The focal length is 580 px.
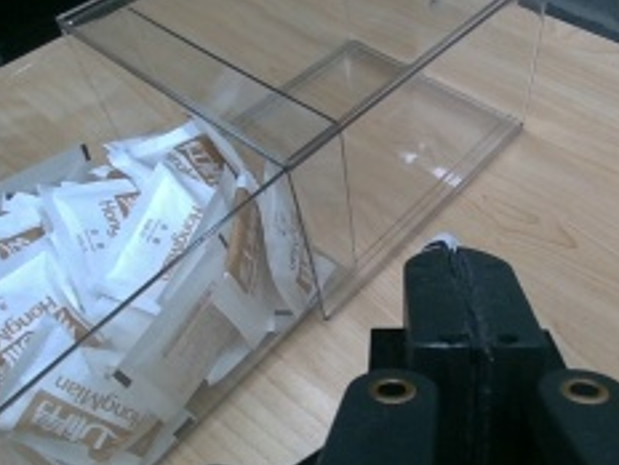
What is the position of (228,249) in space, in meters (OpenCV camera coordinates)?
(-0.032, 0.007, 0.248)

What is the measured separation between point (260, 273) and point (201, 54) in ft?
0.329

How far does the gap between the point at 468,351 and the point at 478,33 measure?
0.220 m

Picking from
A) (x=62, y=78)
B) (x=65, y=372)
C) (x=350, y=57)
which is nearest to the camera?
(x=65, y=372)

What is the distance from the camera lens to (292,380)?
278mm

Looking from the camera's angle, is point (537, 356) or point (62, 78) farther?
point (62, 78)

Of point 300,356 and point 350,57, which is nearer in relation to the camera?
point 300,356

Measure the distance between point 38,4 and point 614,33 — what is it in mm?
1362

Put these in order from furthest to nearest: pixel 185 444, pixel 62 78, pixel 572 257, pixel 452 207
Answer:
pixel 62 78
pixel 452 207
pixel 572 257
pixel 185 444

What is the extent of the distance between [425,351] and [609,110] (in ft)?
1.144

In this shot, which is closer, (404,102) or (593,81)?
(404,102)

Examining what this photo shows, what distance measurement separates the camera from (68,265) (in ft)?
0.831

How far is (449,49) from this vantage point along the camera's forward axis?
0.250 m

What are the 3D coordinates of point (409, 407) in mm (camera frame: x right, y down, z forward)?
(12, 21, 67)

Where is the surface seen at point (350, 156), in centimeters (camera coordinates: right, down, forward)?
(1.7, -3.1, 23.7)

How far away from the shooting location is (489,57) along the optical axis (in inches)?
11.00

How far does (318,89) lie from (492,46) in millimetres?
159

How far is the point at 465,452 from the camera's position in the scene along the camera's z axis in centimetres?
7.9

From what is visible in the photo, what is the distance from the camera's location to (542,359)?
0.252 feet

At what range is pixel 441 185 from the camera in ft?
1.049

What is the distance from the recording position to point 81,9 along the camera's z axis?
0.290m

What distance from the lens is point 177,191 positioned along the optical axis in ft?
0.915

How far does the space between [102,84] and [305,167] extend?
0.143m
